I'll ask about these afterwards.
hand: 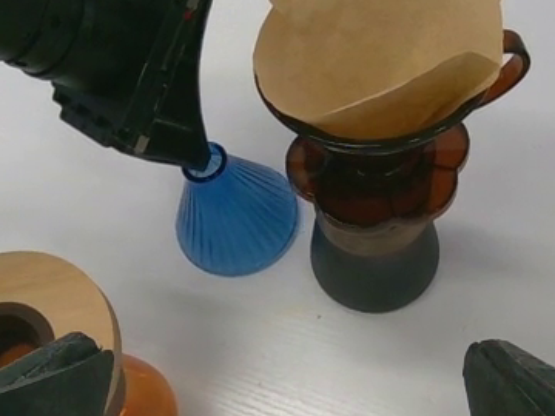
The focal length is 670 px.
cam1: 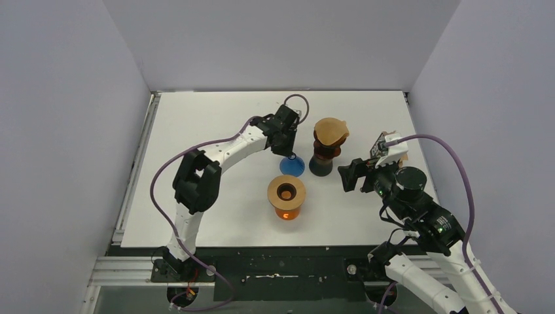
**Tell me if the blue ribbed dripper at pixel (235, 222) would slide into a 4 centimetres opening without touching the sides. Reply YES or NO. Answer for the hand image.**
NO

